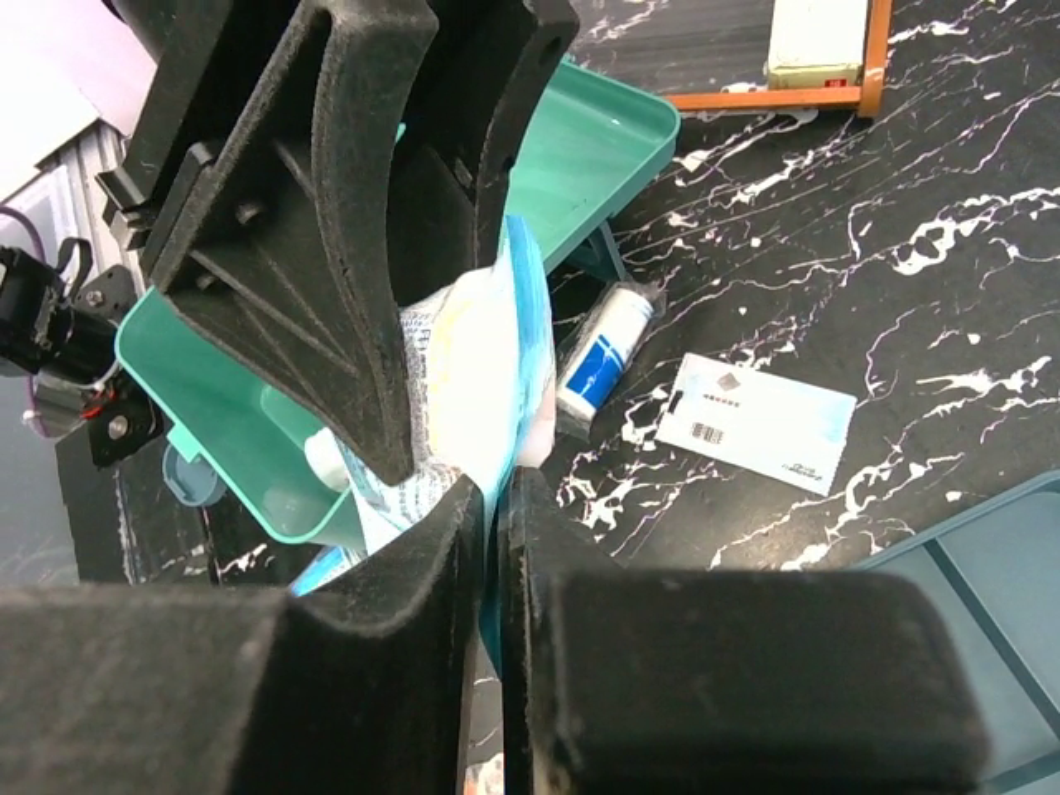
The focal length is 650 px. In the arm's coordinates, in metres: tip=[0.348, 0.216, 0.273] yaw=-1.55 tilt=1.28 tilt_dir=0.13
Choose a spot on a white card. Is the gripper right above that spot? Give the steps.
White card: pixel (754, 423)
Where the gripper would land: (656, 586)
Error right in the picture: about 0.065 m
Error up in the picture: about 0.089 m
Picture right, in the arm's axes = (cos(yaw), sin(yaw)) = (cos(-1.55), sin(-1.55)) = (0.021, -1.000)
Picture up, in the arm's axes = (-sin(yaw), cos(yaw)) = (1.000, 0.021)
Move = error right * picture right + error up * picture up = 0.065 * (0.021, -1.000) + 0.089 * (1.000, 0.021) = (0.090, -0.063) m
Goal = tip + move = (0.348, 0.216) + (0.090, -0.063) = (0.438, 0.153) m
Length of the move = sqrt(0.090^2 + (-0.063)^2) = 0.110 m
Lined up (within 0.02 m)? 0.110 >= 0.02, so no
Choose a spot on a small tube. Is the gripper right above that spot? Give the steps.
Small tube: pixel (597, 348)
Where the gripper would land: (656, 586)
Error right in the picture: about -0.020 m
Error up in the picture: about 0.138 m
Picture right, in the arm's axes = (cos(yaw), sin(yaw)) = (cos(-1.55), sin(-1.55)) = (0.021, -1.000)
Picture up, in the arm's axes = (-sin(yaw), cos(yaw)) = (1.000, 0.021)
Move = error right * picture right + error up * picture up = -0.020 * (0.021, -1.000) + 0.138 * (1.000, 0.021) = (0.138, 0.023) m
Goal = tip + move = (0.348, 0.216) + (0.138, 0.023) = (0.486, 0.239) m
Length of the move = sqrt(0.138^2 + 0.023^2) = 0.140 m
Lined up (within 0.02 m)? 0.140 >= 0.02, so no
